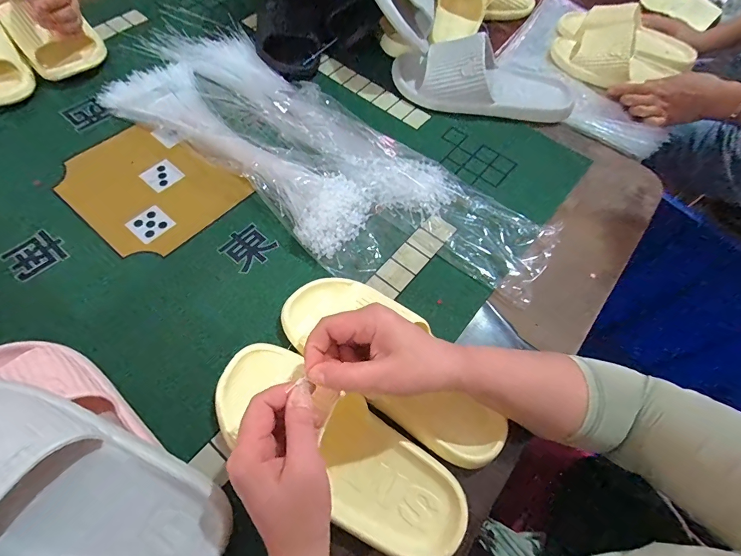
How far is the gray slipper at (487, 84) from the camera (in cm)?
56.2
